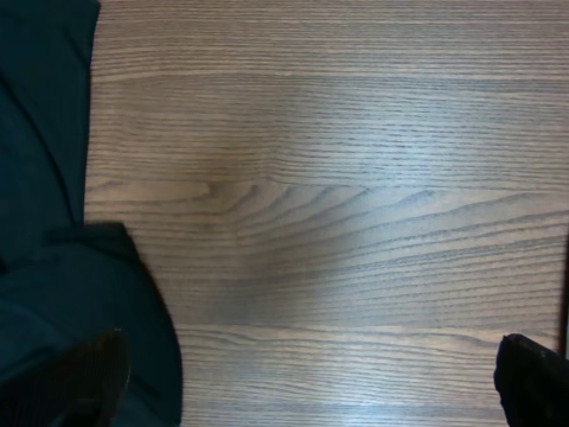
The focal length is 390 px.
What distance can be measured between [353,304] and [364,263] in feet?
0.12

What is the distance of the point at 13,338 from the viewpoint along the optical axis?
1.109 feet

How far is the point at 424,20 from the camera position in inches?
11.84

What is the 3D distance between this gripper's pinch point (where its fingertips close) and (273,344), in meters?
0.26

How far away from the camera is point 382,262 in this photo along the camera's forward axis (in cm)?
32.2

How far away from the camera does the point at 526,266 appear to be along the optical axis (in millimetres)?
312

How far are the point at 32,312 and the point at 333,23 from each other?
0.34 metres

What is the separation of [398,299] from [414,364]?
2.40 inches

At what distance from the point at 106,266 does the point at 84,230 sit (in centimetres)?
3.6

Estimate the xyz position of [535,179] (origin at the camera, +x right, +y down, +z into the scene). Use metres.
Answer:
(0.210, -0.028, 0.305)

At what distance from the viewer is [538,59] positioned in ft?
0.97

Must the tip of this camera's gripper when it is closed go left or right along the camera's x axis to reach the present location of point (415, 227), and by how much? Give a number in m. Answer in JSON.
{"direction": "right", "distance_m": 0.104}

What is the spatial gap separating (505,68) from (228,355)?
0.34 metres

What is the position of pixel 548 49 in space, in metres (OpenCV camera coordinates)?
(0.214, -0.134, 0.294)

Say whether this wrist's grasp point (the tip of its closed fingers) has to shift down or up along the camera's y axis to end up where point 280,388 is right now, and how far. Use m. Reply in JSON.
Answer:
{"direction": "down", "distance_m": 0.121}

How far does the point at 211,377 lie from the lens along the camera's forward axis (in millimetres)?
345

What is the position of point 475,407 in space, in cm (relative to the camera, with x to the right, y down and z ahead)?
(17.1, 17.3, 32.8)

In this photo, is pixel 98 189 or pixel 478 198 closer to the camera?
pixel 478 198

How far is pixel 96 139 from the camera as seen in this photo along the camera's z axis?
1.091 feet

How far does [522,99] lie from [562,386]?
0.30 meters

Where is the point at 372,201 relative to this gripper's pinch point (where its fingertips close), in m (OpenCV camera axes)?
(0.068, -0.044, 0.223)

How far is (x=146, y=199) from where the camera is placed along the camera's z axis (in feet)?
1.09

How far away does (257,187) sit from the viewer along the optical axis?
32.5 cm

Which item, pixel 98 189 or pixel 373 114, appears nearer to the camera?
pixel 373 114
